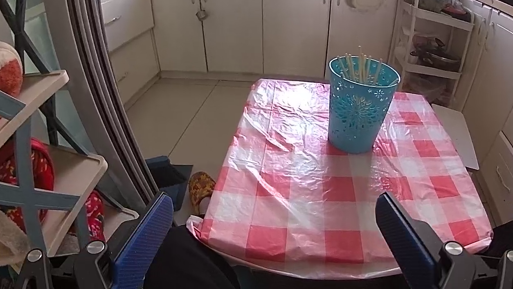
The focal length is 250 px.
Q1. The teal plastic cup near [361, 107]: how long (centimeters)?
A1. 19.2

